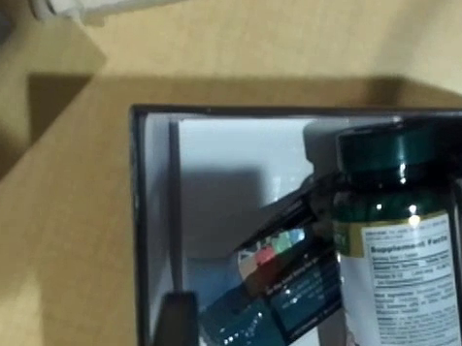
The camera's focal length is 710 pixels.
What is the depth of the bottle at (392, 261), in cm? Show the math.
Actual span ≈ 4.7 cm
Edge pixels: (340, 266), (459, 255)
Apparent span = √((459 − 340)² + (266 − 255)²) = 120 px
Distance = focal length × actual span / apparent span = 710 × 4.7 / 120 = 27.8 cm
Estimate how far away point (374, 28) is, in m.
0.31
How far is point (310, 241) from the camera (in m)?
0.31
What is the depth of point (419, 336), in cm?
28.4
